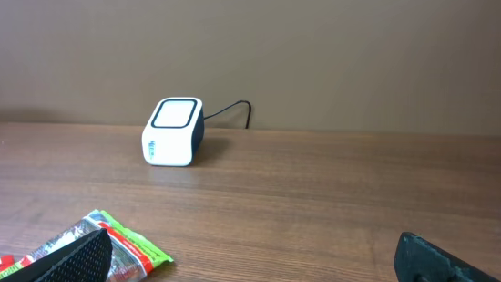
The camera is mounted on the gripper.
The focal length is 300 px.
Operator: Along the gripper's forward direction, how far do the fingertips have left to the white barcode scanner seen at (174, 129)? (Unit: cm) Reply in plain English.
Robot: The white barcode scanner seen at (174, 129) lies ahead of the gripper tips, along the gripper axis, by 39.0 cm.
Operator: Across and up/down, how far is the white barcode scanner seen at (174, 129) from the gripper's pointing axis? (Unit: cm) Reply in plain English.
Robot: To line the gripper up with the white barcode scanner seen at (174, 129) in its own frame, it should move 13.7 cm left and 12.6 cm down.
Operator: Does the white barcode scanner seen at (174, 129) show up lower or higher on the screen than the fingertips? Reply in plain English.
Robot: In the shot, the white barcode scanner seen at (174, 129) appears higher than the fingertips.
